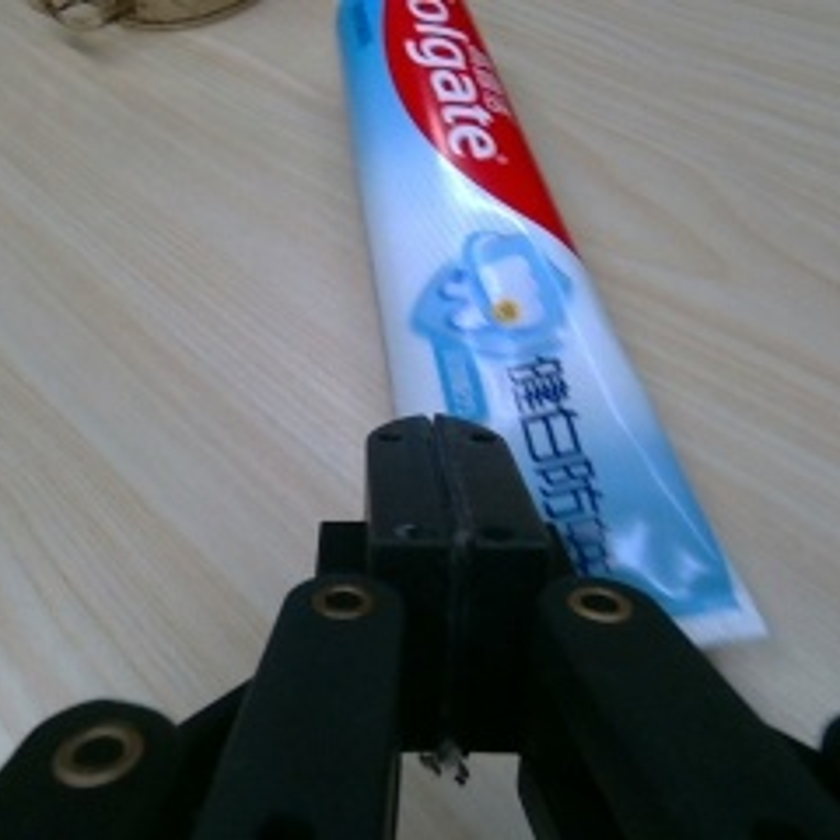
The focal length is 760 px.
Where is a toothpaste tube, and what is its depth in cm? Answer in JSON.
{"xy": [498, 341], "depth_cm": 15.0}
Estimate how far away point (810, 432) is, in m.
0.16
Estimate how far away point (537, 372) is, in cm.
14.6
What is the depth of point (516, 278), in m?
0.15
